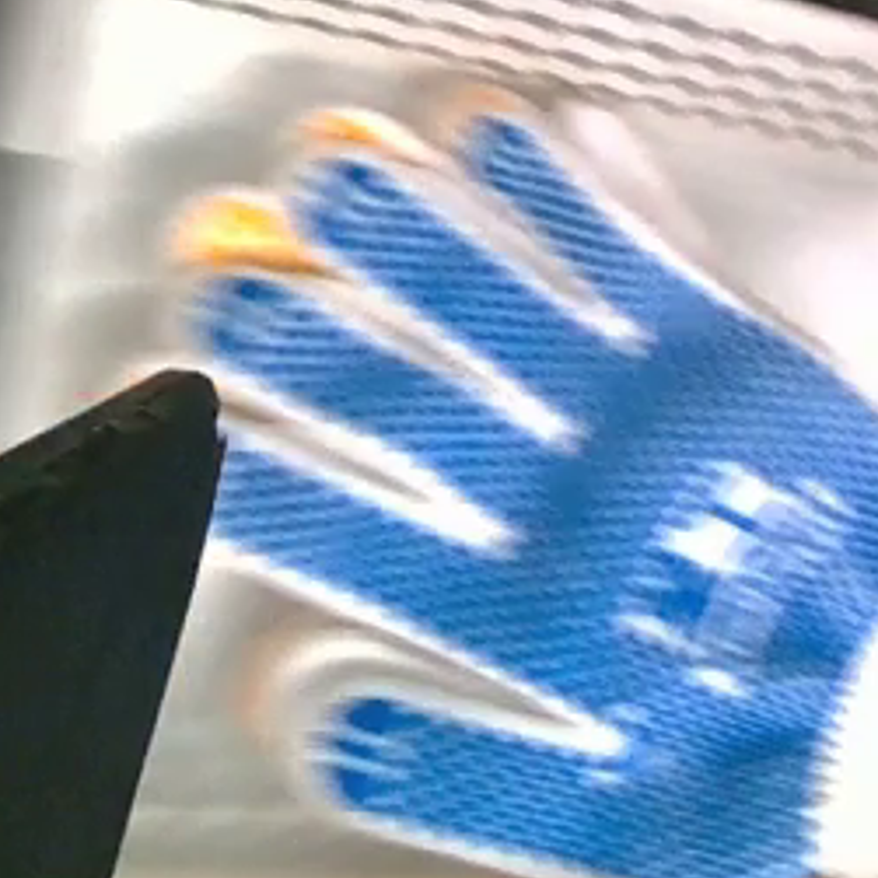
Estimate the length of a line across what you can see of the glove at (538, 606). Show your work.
Physical size ≈ 13.9 cm
Endpoints: (344, 813), (793, 337)
Apparent size = √((793 - 344)² + (813 - 337)²) = 654 px
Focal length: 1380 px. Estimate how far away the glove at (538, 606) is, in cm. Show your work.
Depth = focal length × physical size / apparent size = 1380 × 13.9 / 654 = 29.3 cm
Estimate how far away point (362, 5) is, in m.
0.312
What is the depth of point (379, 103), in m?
0.327
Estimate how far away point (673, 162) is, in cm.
37.4
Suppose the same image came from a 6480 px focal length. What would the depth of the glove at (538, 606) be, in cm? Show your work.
Depth = focal length × physical size / apparent size = 6480 × 13.9 / 654 = 137.7 cm
